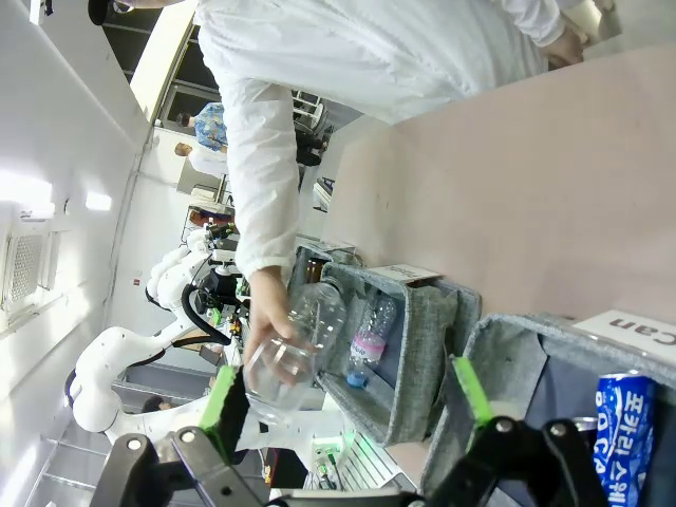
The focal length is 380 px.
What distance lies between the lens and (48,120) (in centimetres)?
206.1

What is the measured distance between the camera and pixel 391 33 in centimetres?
52.6

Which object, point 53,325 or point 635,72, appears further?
point 53,325

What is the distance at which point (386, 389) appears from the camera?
608 millimetres

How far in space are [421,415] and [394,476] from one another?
364 millimetres

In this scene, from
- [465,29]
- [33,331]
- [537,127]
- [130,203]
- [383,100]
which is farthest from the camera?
[130,203]

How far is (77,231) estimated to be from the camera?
3.264 m

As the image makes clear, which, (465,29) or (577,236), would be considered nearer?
(577,236)

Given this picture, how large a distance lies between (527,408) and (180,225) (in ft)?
15.979

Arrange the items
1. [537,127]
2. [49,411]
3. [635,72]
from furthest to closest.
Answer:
[49,411] → [537,127] → [635,72]

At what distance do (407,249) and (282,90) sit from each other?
14.77 inches

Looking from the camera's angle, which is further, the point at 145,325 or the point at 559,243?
the point at 145,325

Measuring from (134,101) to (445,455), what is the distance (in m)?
4.972

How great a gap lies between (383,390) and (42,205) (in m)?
3.023

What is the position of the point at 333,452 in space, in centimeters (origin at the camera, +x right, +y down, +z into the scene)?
(-1.3, 51.5, 94.2)

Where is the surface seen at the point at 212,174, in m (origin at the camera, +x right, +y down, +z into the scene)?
(-1.462, -1.018, 4.196)

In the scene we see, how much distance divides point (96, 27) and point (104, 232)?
2.644m

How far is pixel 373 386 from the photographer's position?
25.22 inches

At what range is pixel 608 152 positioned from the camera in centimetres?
31.1

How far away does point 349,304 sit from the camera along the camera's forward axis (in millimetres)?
714

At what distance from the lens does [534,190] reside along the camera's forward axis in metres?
0.408

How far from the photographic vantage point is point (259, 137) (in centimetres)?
62.7

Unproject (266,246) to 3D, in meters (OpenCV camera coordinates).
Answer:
(-0.112, -0.024, 0.588)
